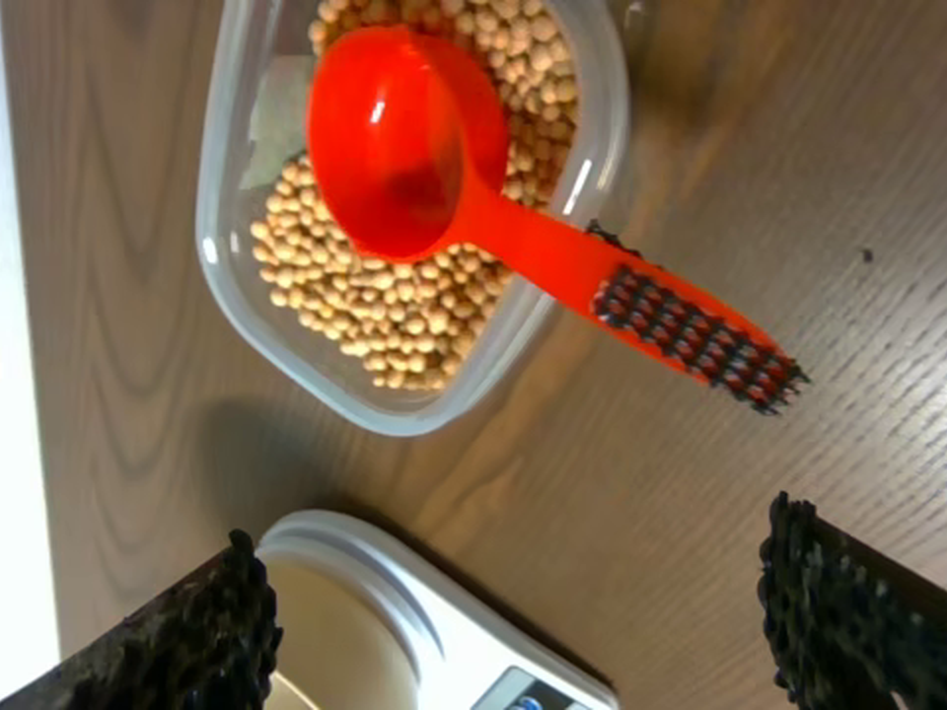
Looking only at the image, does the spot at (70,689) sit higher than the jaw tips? No.
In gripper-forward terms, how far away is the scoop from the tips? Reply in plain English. About 13.4 cm.
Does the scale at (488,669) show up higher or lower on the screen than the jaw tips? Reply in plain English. In the image, the scale at (488,669) appears lower than the jaw tips.
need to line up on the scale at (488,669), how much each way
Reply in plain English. The move is 0.6 cm left and 23.2 cm down.
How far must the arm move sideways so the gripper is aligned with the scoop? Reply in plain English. Something like 2.9 cm left.
